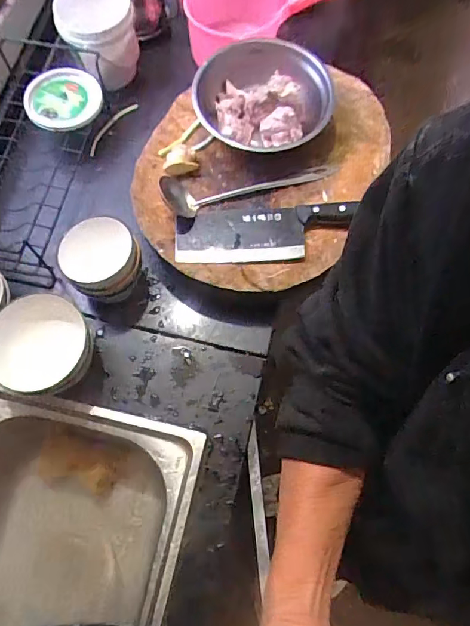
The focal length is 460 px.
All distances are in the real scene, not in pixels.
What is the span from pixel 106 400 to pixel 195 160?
1.219 ft

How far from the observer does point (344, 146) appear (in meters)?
0.692

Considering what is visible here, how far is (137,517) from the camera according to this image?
0.794m

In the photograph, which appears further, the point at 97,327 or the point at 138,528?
the point at 138,528

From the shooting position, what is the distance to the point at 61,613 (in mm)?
692

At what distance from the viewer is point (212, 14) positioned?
2.501 feet

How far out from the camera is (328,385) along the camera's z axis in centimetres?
36.4

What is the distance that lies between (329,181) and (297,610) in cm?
55.0

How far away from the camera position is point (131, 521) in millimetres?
789

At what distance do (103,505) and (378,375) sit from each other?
62.7 centimetres

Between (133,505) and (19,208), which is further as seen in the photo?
(133,505)

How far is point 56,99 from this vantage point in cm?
73.3

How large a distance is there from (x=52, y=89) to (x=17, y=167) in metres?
0.138

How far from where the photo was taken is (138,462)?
2.534 ft

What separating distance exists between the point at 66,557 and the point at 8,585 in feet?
0.307

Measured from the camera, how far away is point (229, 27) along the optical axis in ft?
2.709

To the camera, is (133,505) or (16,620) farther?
(133,505)

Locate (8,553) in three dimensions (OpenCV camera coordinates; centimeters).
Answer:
(-36.0, 38.3, 68.3)

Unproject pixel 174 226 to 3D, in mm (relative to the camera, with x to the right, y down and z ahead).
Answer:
(-88, -125, 664)

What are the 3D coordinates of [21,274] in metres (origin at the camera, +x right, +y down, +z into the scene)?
(-0.329, -0.059, 0.687)

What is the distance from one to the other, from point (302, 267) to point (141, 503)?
509 mm
